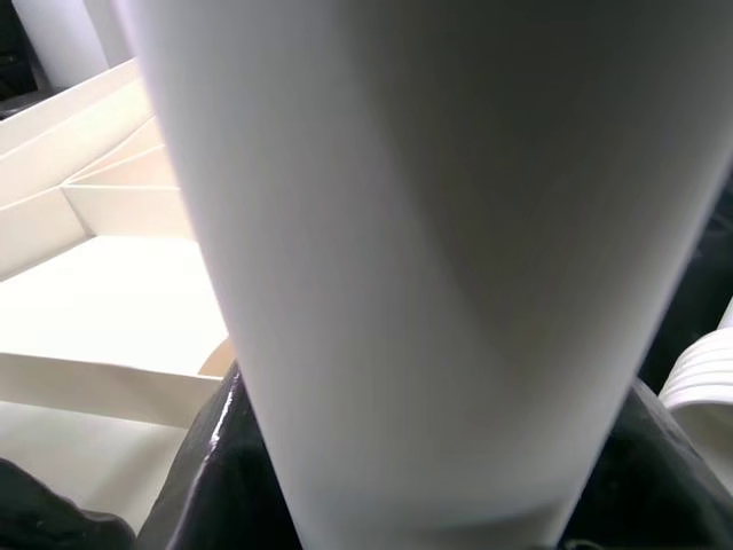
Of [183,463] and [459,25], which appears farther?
[183,463]

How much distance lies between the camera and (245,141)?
0.047 meters

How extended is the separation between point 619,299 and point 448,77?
0.034 m

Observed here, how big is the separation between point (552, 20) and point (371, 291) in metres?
0.031

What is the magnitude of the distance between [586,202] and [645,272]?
1.5 centimetres

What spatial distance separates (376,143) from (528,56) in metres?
0.015

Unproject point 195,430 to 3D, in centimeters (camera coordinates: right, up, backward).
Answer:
(-2.3, -2.2, -6.3)

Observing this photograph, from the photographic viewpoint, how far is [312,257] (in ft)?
0.170

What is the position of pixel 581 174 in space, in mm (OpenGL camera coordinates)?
(21, 9, -45)

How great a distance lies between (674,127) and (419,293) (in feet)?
0.097

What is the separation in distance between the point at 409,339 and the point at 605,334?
2.5 cm

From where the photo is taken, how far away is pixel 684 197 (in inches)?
1.95

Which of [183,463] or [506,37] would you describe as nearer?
[506,37]

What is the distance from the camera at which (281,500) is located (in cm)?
6.2

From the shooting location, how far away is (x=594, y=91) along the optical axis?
41 millimetres

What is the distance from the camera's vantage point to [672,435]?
0.201 feet

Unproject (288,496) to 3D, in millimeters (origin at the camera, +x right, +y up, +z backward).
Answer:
(-11, -32, -64)

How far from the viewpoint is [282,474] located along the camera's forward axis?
0.063m

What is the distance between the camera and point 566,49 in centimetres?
3.9

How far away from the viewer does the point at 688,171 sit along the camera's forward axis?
4.8 cm
